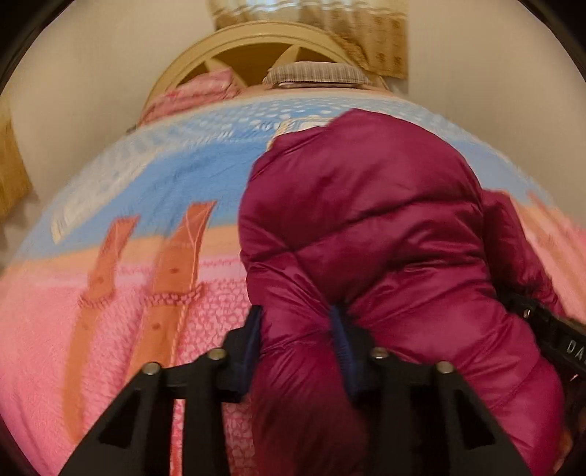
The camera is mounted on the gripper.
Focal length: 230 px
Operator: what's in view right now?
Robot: A puffy magenta garment that looks like a jacket sits bunched up on a bed with a colorful patterned sheet, with black gripper fingers in front of it and a striped pillow near the headboard.
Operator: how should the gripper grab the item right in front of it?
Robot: Pinch a thick fold of the soft magenta fabric and lift slowly so it doesn't slip.
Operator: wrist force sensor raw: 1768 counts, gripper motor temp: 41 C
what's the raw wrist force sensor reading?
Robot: It's reading 1768 counts.
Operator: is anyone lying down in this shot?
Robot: No, nobody's visible.
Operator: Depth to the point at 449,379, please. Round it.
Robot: 5 cm
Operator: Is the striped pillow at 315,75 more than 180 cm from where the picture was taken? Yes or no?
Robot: no
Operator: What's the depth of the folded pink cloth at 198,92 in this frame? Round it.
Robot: 91 cm
